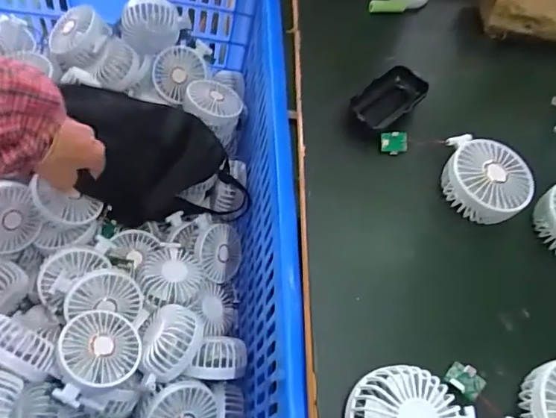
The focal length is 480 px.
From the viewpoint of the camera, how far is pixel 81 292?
22.07 inches

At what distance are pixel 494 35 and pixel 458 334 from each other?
0.400 m

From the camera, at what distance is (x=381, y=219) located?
0.521 metres

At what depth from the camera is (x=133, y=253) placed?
67.1 cm

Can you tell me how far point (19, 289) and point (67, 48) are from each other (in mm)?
348

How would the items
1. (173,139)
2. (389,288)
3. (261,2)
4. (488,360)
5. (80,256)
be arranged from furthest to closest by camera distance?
(261,2), (173,139), (80,256), (389,288), (488,360)

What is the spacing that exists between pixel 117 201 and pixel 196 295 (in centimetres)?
17.5

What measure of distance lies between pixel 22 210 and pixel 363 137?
0.430 metres

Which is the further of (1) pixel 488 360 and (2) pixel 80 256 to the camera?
(2) pixel 80 256

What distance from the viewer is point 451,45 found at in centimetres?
63.8

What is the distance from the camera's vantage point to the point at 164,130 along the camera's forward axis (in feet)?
2.127

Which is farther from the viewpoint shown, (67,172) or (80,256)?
(80,256)

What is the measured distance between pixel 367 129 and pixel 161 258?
1.032ft

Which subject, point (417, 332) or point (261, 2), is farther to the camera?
point (261, 2)

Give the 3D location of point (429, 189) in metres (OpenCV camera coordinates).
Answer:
(0.163, -0.021, 0.516)

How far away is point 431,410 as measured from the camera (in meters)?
0.364

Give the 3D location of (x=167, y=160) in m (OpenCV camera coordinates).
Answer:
(-0.150, -0.065, 0.650)

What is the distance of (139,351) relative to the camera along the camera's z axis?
547 mm

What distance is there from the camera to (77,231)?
0.659 metres

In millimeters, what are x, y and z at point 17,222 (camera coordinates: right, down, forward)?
(-329, 16, 605)

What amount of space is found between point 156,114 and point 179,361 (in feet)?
1.087

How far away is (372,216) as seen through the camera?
1.727 ft

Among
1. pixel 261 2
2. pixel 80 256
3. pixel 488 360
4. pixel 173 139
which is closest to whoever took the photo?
pixel 488 360
